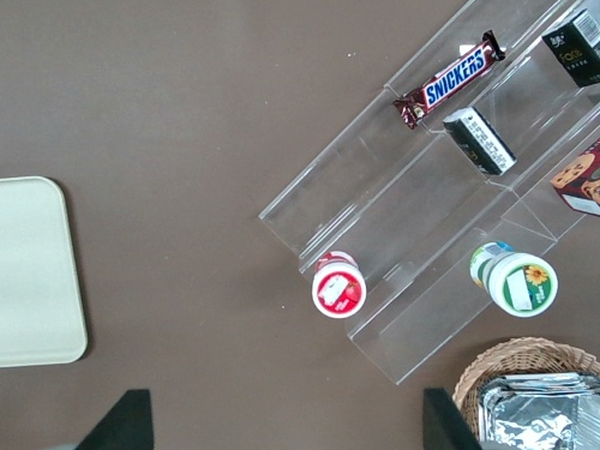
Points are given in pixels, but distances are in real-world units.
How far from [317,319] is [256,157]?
232mm

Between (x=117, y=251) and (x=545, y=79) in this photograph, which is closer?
(x=545, y=79)

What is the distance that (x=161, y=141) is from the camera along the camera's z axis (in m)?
0.62

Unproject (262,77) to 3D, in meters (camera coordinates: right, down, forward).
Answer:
(-0.047, -0.185, 0.602)

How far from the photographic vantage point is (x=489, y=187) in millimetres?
604

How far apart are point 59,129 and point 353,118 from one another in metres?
0.38

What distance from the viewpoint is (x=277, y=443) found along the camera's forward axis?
2.201ft

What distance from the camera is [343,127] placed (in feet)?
1.98

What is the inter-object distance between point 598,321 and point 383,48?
0.46m

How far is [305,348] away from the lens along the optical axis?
2.134ft

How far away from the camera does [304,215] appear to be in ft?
2.05

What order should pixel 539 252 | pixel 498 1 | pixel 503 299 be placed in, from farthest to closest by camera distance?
pixel 498 1
pixel 539 252
pixel 503 299

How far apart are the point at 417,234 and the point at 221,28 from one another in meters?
0.36

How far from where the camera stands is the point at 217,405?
0.67 metres

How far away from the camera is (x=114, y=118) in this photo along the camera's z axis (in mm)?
622

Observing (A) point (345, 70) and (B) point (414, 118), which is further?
(A) point (345, 70)

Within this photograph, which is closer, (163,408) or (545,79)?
(545,79)

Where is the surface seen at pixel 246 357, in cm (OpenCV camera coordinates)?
(-7.3, 18.2, 65.6)

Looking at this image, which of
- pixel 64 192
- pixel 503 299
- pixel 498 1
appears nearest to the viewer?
pixel 503 299

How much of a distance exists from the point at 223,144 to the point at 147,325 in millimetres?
269

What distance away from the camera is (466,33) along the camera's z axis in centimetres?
57.4

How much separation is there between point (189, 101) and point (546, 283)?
0.46 m

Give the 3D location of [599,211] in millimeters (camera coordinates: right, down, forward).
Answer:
(253, -11, 395)
